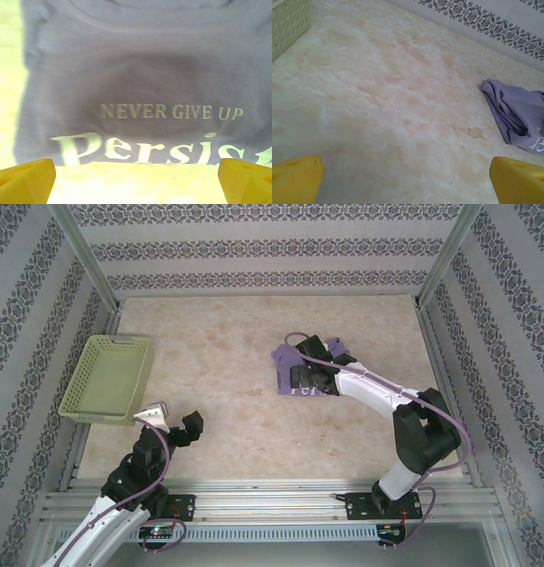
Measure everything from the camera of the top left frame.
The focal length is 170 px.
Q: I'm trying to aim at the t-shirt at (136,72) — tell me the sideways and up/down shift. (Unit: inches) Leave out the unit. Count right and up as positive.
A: [0.0, 1.0]
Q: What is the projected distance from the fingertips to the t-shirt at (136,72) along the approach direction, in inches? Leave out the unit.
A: 4.2
